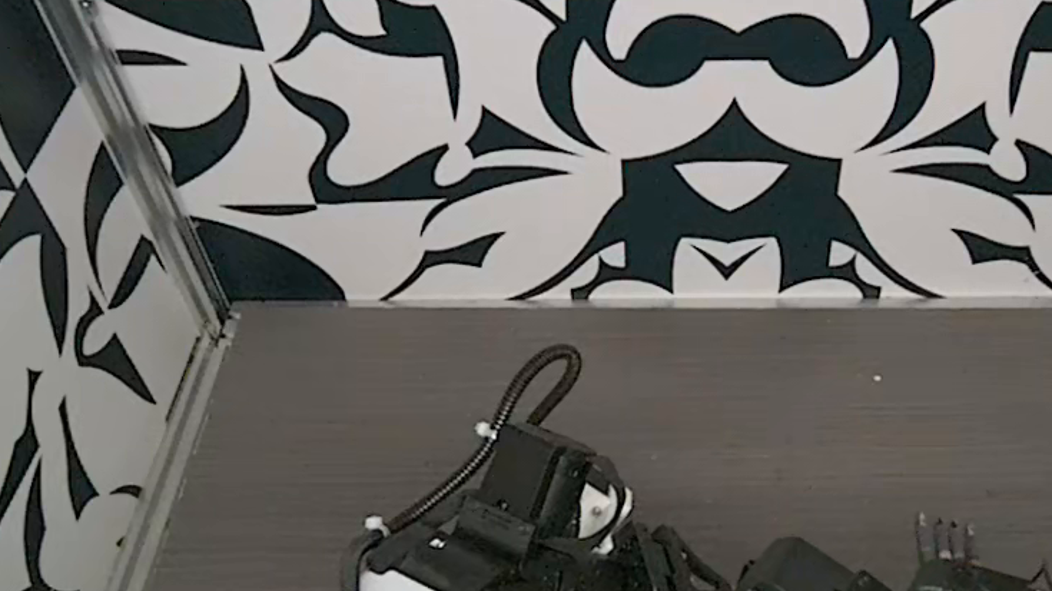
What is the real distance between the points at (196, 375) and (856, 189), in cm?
76.9
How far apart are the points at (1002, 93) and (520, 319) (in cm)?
57.4
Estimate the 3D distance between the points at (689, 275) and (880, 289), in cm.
22.8
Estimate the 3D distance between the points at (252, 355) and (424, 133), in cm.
33.5
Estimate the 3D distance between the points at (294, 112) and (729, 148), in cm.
44.1
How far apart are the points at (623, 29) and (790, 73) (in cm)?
17.0
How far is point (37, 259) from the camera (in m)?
0.96
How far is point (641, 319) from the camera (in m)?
1.27
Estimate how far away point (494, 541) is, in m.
0.66
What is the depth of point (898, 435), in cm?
112.3
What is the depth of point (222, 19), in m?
1.01
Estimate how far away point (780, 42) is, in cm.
102.3
